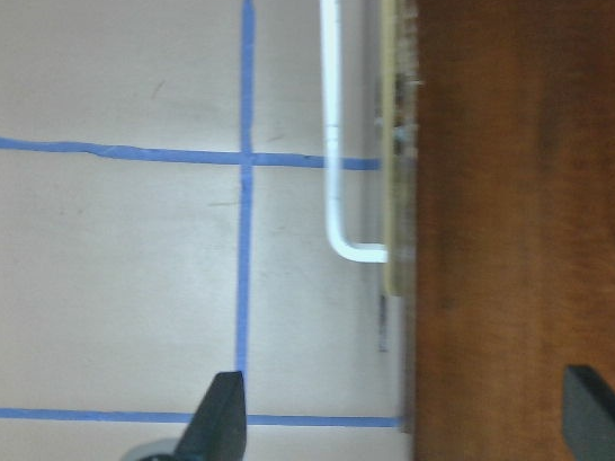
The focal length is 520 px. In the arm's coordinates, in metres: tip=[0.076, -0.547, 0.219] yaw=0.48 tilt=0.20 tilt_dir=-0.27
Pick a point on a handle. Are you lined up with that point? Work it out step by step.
Handle: at (335, 102)
Where the gripper would land: (330, 199)
Gap right in the image ≈ 0.005 m
Gap up in the image ≈ 0.068 m
Image right, in the arm's axes = (cos(yaw), sin(yaw)) = (cos(0.48), sin(0.48)) = (0.887, 0.462)
Image up, in the arm's axes = (-sin(yaw), cos(yaw)) = (-0.462, 0.887)
Move = gap right × image right + gap up × image up = 0.005 × (0.887, 0.462) + 0.068 × (-0.462, 0.887) = (-0.027, 0.063) m
New position = tip + move = (0.076, -0.547) + (-0.027, 0.063) = (0.049, -0.484) m
Length of the move = √((-0.027)² + 0.063²) = 0.069 m
Lined up (within 0.02 m)? 0.069 ≥ 0.02, so no
